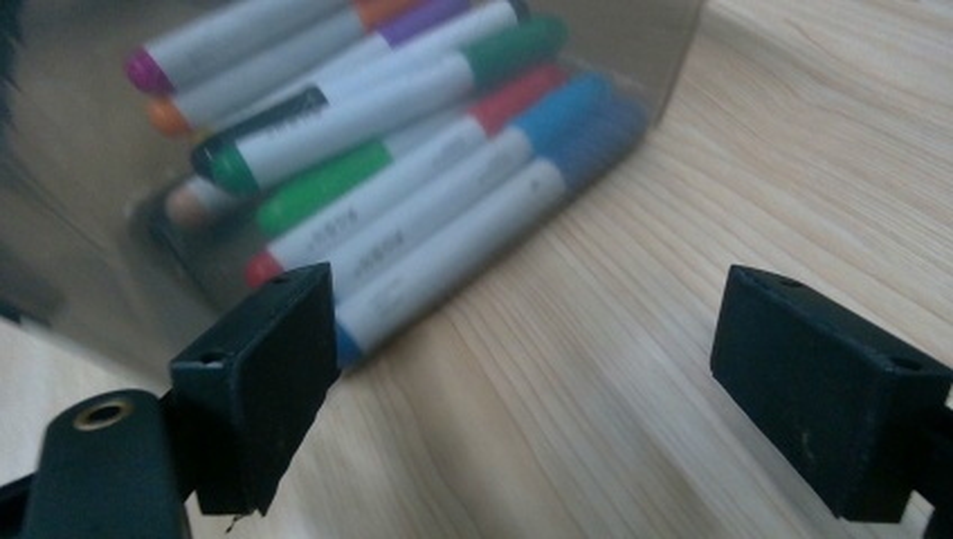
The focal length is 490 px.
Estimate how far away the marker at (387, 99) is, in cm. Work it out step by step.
Physical size ≈ 1.4 cm
Edge pixels: (382, 86), (398, 125)
Size in the image = √((398 - 382)² + (125 - 86)²) = 42 px
Distance = focal length × physical size / size in the image = 490 × 1.4 / 42 = 16.3 cm
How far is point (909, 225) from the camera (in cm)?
15.1
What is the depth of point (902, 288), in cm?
13.8
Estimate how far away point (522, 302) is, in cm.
14.6
